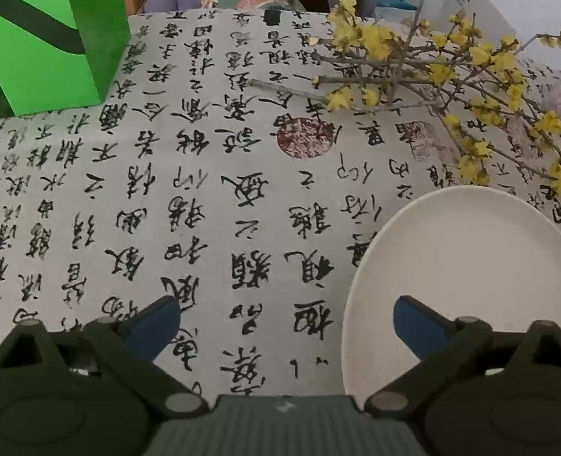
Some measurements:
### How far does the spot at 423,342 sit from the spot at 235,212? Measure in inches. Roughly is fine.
6in

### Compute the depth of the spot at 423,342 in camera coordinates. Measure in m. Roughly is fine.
0.11m

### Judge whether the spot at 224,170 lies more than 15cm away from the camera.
Yep

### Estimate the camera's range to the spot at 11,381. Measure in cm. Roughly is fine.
5cm

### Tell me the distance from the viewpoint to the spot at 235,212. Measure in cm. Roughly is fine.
22cm

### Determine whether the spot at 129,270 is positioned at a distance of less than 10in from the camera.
Yep

